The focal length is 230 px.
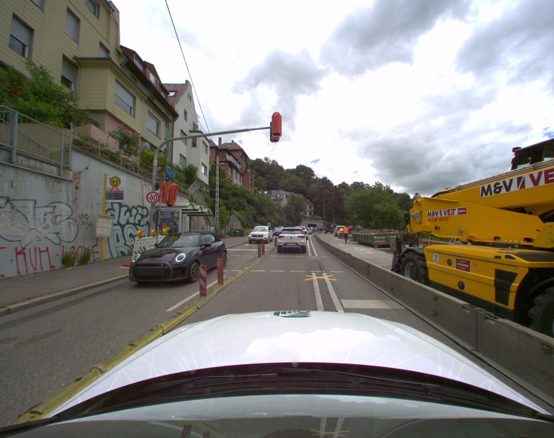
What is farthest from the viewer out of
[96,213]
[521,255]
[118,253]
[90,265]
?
[118,253]

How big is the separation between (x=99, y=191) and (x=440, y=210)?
1218 centimetres

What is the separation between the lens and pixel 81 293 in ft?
18.6

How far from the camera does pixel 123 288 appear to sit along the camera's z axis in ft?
20.1

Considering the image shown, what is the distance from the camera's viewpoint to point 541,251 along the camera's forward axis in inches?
112

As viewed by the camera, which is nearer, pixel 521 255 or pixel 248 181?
pixel 521 255

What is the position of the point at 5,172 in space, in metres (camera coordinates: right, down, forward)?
(-7.55, -1.26, 6.78)

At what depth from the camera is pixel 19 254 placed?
6.88 metres

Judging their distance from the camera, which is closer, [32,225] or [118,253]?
[32,225]

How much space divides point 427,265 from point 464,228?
3.60 feet

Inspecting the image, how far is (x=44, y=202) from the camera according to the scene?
303 inches

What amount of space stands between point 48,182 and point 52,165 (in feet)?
2.00

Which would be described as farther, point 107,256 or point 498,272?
point 107,256

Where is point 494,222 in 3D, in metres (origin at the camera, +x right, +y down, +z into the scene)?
(3.85, 0.05, 3.78)

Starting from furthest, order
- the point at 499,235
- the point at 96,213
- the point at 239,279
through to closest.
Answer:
the point at 96,213
the point at 239,279
the point at 499,235

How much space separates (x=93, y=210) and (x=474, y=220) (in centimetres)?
1233

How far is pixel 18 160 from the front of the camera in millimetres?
7082

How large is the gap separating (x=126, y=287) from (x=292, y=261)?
6.18 metres

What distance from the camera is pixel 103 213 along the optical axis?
31.1 feet

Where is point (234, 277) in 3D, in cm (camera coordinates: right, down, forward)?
(-122, 172, 672)

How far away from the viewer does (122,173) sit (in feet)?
37.3

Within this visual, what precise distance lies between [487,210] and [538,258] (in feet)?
4.96

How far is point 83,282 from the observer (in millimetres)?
6236
